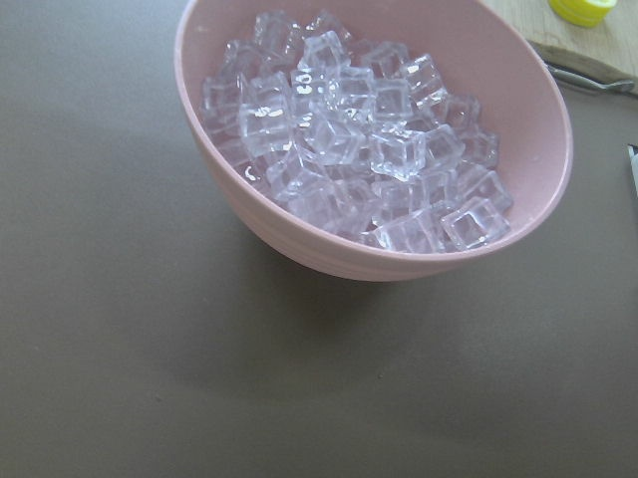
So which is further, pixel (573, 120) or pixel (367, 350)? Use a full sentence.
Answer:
Looking at pixel (573, 120) and pixel (367, 350), the one further back is pixel (573, 120).
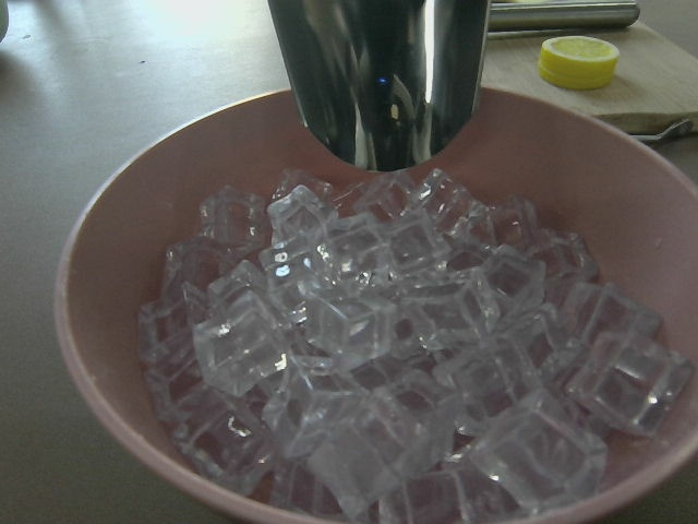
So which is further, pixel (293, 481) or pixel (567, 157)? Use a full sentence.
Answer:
Looking at pixel (293, 481) and pixel (567, 157), the one further back is pixel (567, 157).
